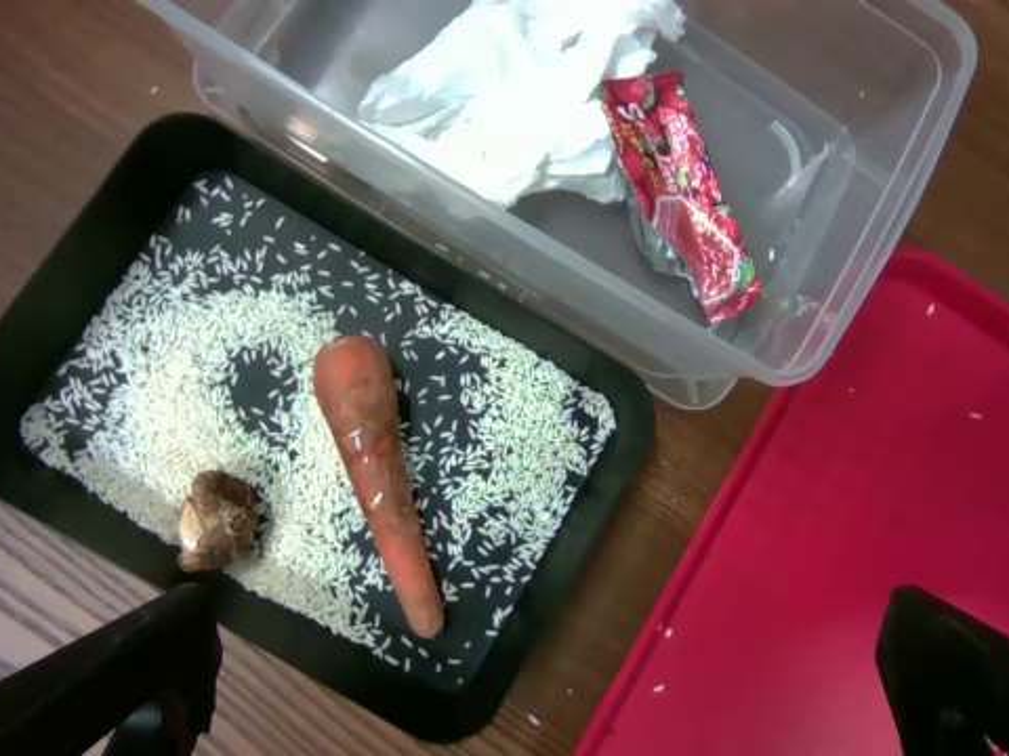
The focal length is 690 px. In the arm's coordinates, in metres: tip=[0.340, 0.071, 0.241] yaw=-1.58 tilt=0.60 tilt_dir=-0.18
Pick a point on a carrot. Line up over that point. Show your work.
Carrot: pixel (375, 473)
Spot straight below the gripper: (489, 514)
Offset right in the image ≈ -0.053 m
Offset up in the image ≈ 0.020 m
Image right, in the arm's axes = (cos(yaw), sin(yaw)) = (cos(-1.58), sin(-1.58)) = (-0.009, -1.000)
Image up, in the arm's axes = (-sin(yaw), cos(yaw)) = (1.000, -0.009)
Move = offset right × image right + offset up × image up = -0.053 × (-0.009, -1.000) + 0.020 × (1.000, -0.009) = (0.020, 0.053) m
New position = tip + move = (0.340, 0.071) + (0.020, 0.053) = (0.360, 0.124) m
Distance to move = √(0.020² + 0.053²) = 0.057 m
Already lined up (within 0.02 m)? 0.057 ≥ 0.02, so no
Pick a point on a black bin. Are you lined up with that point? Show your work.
Black bin: pixel (7, 360)
Spot straight below the gripper: (489, 514)
Offset right in the image ≈ -0.214 m
Offset up in the image ≈ 0.066 m
Image right, in the arm's axes = (cos(yaw), sin(yaw)) = (cos(-1.58), sin(-1.58)) = (-0.009, -1.000)
Image up, in the arm's axes = (-sin(yaw), cos(yaw)) = (1.000, -0.009)
Move = offset right × image right + offset up × image up = -0.214 × (-0.009, -1.000) + 0.066 × (1.000, -0.009) = (0.068, 0.213) m
New position = tip + move = (0.340, 0.071) + (0.068, 0.213) = (0.408, 0.284) m
Distance to move = √(0.068² + 0.213²) = 0.224 m
Lined up (within 0.02 m)? 0.224 ≥ 0.02, so no
